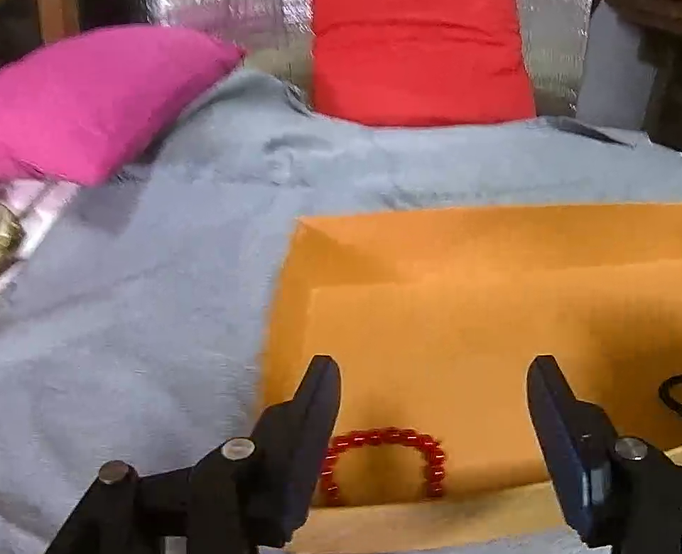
Which is at a greater distance from the camera, the point at (289, 474) or the point at (227, 354)?
=> The point at (227, 354)
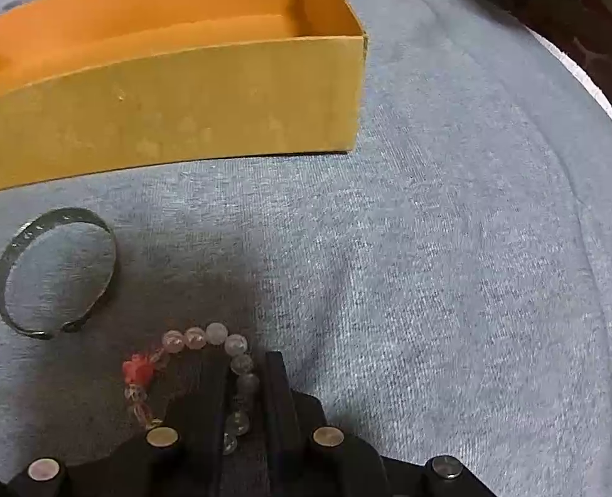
Which is at a greater distance from the camera, the point at (211, 351) or the point at (214, 208)?
=> The point at (214, 208)
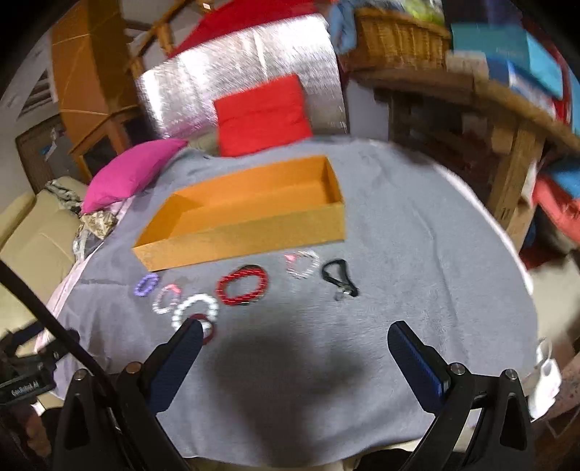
Which is at a greater distance from the camera, the point at (436, 238) or the point at (134, 161)?
=> The point at (134, 161)
